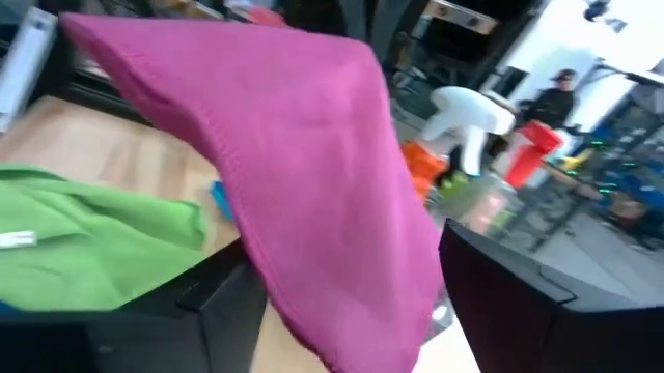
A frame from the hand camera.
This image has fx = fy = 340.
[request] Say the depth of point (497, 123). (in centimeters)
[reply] 27 centimeters
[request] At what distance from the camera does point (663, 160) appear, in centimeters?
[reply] 324 centimeters
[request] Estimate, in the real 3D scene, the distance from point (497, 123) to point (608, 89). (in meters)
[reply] 4.35 meters
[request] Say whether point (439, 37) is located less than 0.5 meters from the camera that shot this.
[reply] Yes
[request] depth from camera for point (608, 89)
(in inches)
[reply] 137 inches
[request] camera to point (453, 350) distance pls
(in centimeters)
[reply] 43 centimeters
